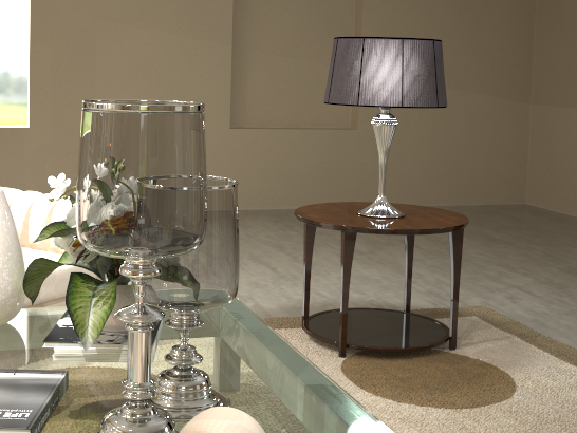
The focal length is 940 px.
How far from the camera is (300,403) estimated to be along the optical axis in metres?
5.60

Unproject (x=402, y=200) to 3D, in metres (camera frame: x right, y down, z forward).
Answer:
(0.90, -0.13, 7.44)

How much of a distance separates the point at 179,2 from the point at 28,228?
3.38 meters

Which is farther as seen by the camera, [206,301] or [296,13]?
[296,13]

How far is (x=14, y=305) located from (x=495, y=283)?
9.45 feet

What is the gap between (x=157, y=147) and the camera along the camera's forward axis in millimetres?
1676

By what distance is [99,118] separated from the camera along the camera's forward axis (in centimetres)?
168

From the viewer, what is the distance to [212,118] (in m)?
6.82

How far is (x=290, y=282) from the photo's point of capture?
472cm

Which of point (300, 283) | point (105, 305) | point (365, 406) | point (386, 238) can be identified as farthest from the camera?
point (386, 238)

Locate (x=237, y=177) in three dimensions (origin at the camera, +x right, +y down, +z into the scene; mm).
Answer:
(-382, -289, 6961)

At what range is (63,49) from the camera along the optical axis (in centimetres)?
639

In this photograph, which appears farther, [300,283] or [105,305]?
[300,283]

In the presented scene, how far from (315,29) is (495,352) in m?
4.06

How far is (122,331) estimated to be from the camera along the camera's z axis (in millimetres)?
2487

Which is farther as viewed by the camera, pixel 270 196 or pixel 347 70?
pixel 270 196

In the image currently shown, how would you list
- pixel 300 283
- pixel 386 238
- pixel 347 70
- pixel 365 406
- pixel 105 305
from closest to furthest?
pixel 105 305
pixel 365 406
pixel 347 70
pixel 300 283
pixel 386 238

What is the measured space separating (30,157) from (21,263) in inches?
156

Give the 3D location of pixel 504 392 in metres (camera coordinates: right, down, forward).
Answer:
(0.72, 0.58, 3.19)

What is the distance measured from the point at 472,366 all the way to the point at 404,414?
590 mm

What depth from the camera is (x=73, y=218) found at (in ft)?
7.97

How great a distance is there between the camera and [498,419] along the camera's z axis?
9.62ft

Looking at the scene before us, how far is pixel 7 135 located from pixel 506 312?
370 centimetres
